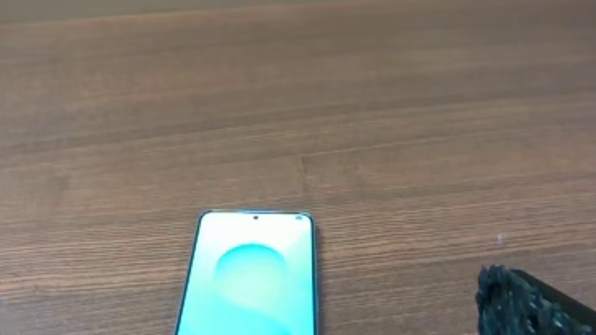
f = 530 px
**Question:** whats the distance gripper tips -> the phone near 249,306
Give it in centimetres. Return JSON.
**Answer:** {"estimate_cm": 19.1}

